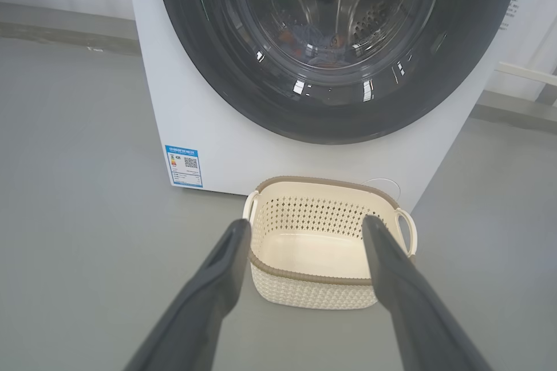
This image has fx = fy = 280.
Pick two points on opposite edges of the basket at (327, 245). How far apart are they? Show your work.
True size: about 23.2 cm
Edge pixels: (322, 308), (334, 181)
Apparent size = sqrt((334 - 322)^2 + (308 - 181)^2) = 128 px
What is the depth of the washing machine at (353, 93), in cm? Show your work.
True size: about 56.6 cm
Edge pixels: (150, 93), (480, 93)
Apparent size = 480 - 150 = 330 px
Depth = focal length * true size / apparent size = 280 * 56.6 / 330 = 48.0 cm
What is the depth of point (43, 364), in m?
0.356
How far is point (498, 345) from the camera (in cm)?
48.7
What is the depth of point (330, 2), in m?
0.428
